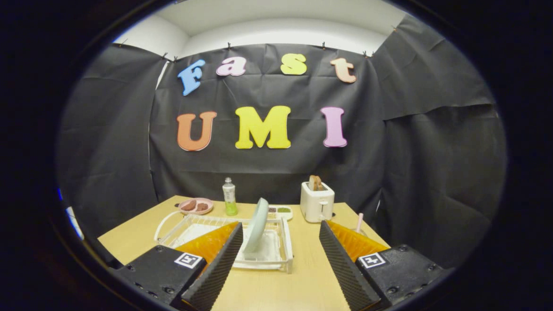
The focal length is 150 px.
1. Farther one, the white toaster at (317, 201) or the small white tray at (280, 210)?
small white tray
2. Which sits closer to the camera, the green bottle at (229, 197) or the spot at (349, 94), in this frame?
green bottle at (229, 197)
3. how much farther is the spot at (318, 134) compared to the spot at (163, 215)
Measure in inches. Digits only.
14.7
4. How far is the spot at (390, 144) from where the picture was taken in inches? Digits only.
33.0
5. Tell me the distance from the viewpoint to the spot at (335, 65). Measure in inches. Digits only.
35.3
6. Work out how far the small white tray at (280, 210) is from the white toaster at (317, 201). Measure in inches. Digits only.
8.9
7. Could you work out the distance between the spot at (268, 180) and the green bottle at (229, 197) in inches? Digits only.
12.3
